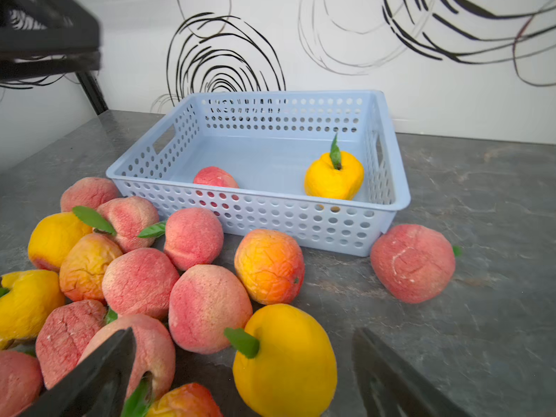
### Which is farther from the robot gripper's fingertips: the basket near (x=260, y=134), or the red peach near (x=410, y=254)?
The basket.

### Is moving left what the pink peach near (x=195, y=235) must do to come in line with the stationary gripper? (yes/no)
No.

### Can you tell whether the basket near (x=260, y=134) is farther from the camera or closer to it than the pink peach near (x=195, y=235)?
Farther.

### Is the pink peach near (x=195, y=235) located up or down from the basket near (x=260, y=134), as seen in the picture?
Down.

